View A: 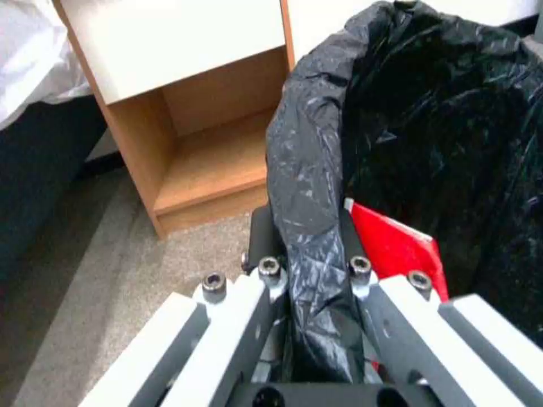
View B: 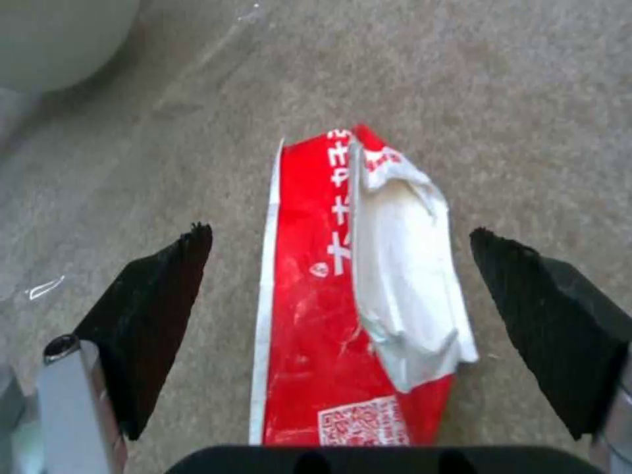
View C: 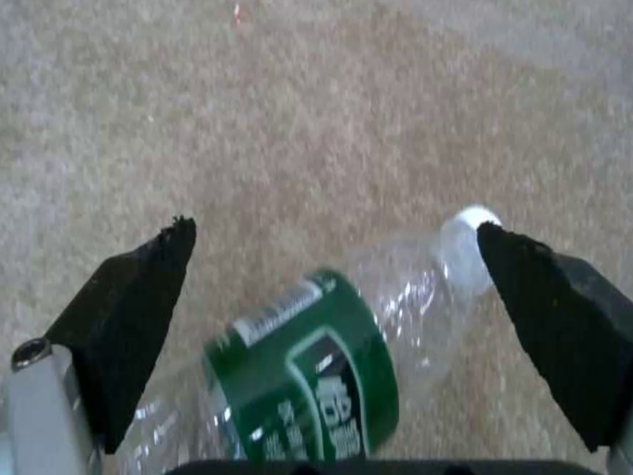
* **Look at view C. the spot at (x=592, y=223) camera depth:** 23.4 cm
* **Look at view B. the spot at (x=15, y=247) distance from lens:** 25.2 cm
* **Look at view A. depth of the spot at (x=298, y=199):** 9.9 cm
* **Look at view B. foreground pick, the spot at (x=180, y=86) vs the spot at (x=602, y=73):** The spot at (x=602, y=73)
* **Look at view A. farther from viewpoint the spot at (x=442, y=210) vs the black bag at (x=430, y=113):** The spot at (x=442, y=210)
